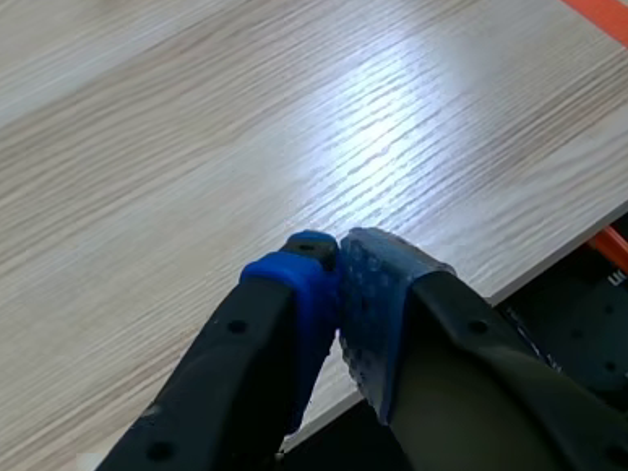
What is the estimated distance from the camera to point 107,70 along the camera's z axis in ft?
1.040

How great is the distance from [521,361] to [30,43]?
329 millimetres

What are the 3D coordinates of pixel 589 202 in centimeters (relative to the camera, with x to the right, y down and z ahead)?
(11.1, -1.3, 26.0)

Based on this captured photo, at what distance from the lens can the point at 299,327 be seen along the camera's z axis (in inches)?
4.16

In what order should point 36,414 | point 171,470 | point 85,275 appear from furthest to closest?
point 85,275 > point 36,414 > point 171,470

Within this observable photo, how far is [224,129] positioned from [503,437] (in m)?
0.237

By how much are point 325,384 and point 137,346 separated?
7.5cm

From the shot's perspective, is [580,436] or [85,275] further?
[85,275]

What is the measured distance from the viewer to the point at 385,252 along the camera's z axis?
11.1 centimetres

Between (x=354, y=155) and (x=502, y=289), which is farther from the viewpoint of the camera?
(x=354, y=155)

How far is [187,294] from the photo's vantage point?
0.256 m

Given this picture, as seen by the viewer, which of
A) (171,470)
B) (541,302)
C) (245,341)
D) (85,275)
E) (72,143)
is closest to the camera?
(171,470)

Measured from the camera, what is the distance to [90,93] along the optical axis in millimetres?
311

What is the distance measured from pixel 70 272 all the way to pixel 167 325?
51mm

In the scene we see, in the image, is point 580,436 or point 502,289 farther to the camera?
point 502,289

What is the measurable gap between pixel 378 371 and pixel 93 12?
29.9cm

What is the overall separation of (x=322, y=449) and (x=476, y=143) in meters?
0.253

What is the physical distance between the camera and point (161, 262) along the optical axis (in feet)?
0.865

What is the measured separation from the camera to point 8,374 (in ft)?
0.808

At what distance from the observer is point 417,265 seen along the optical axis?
10.4 cm

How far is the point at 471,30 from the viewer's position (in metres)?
0.307

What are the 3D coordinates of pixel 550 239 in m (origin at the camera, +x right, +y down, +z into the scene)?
(0.093, 0.002, 0.254)

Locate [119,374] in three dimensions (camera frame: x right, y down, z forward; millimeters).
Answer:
(-75, 53, 243)
